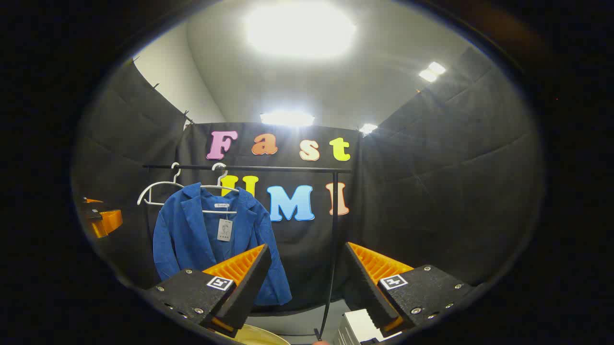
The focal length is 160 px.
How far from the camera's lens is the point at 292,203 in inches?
43.99

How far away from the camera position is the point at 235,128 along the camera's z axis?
1.244 meters

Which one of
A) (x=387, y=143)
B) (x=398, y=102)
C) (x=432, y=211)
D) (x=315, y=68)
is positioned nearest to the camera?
(x=432, y=211)

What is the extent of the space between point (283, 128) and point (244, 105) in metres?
1.801

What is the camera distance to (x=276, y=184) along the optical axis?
1.158 metres

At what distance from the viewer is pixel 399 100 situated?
2.211 m

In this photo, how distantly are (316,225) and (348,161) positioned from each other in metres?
0.688

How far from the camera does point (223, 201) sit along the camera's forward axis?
19.25 inches

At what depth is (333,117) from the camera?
2984 millimetres

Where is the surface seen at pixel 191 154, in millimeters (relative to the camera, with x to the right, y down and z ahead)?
(-1043, -217, 1066)

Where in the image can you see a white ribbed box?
(360,328)

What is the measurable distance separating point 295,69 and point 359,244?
255.3 centimetres

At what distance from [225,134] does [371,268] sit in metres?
1.462

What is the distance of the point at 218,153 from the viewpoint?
1.142 meters

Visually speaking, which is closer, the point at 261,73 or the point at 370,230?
the point at 370,230

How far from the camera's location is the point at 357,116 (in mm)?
2905

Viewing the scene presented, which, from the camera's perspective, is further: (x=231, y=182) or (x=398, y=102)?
(x=398, y=102)

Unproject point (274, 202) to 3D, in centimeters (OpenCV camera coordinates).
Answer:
(-25.1, 22.6, 109.7)
